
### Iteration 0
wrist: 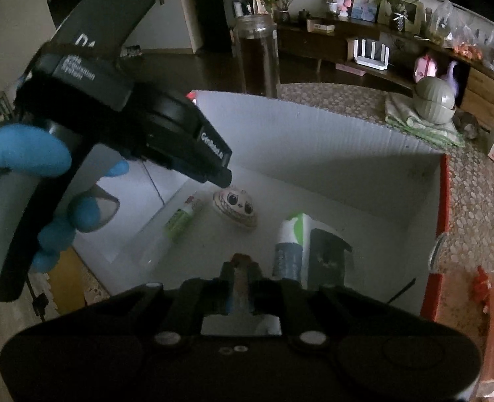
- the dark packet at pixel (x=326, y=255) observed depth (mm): 176
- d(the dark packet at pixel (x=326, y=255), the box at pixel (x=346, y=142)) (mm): 106

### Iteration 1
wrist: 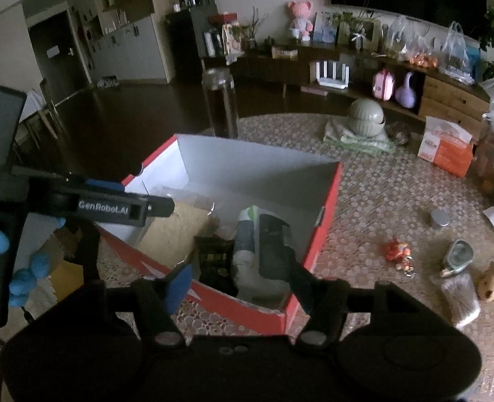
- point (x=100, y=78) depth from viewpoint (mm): 3635
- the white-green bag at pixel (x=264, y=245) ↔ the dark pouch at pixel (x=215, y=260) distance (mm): 64
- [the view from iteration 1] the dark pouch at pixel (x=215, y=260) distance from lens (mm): 299

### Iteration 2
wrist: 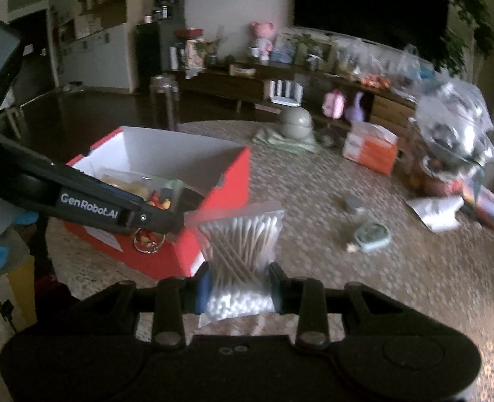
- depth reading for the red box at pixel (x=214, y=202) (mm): 296
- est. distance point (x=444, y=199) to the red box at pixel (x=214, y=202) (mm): 494
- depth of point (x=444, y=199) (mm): 419
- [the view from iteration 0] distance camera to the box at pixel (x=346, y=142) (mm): 211

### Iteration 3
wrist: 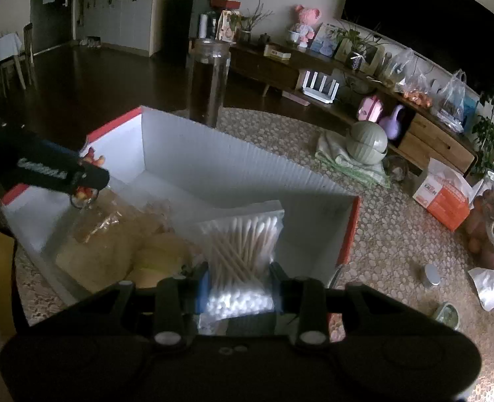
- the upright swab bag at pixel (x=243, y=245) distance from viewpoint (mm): 151
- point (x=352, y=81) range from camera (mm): 1620
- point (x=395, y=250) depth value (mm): 329
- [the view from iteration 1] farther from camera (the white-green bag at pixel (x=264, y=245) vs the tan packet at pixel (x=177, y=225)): tan packet
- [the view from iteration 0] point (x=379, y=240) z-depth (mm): 227
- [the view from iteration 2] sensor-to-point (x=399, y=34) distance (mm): 1195
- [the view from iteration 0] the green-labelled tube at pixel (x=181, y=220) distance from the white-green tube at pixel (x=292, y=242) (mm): 144
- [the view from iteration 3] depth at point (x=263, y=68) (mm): 1738
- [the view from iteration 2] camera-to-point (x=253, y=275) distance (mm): 137
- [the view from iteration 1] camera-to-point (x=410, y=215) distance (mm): 356
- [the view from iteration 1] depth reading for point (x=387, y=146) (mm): 490
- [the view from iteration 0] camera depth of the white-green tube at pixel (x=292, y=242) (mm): 162
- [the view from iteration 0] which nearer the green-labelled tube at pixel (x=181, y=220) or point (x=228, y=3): green-labelled tube at pixel (x=181, y=220)
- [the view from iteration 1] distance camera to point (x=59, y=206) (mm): 114
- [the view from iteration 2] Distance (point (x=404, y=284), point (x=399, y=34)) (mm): 1786
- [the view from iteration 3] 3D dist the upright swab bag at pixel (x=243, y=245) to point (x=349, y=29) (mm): 1973
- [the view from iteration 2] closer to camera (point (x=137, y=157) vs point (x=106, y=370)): point (x=106, y=370)
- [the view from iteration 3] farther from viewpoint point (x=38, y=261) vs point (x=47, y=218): point (x=47, y=218)
